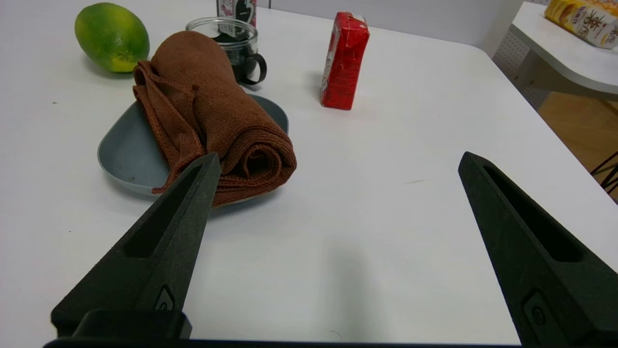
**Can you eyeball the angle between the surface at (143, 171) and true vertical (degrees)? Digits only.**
88

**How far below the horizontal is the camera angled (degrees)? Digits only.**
43

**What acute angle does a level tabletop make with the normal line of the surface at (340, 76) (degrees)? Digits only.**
6

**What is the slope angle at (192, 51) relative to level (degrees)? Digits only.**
1

